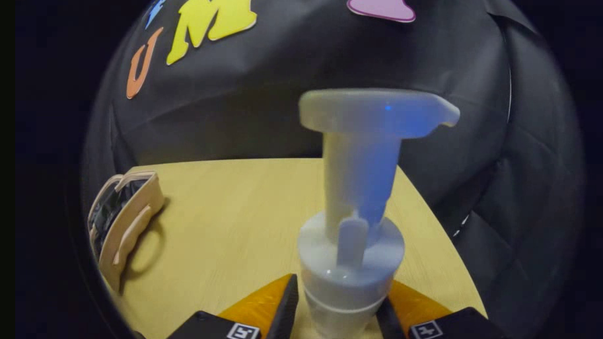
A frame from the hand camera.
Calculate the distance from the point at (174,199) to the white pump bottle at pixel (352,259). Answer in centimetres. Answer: 45.1
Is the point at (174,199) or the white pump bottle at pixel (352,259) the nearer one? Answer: white pump bottle at pixel (352,259)
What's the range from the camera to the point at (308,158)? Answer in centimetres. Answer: 53.7
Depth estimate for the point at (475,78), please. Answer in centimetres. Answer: 36.4
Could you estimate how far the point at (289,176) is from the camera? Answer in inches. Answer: 17.7
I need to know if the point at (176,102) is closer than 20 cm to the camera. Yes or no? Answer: no
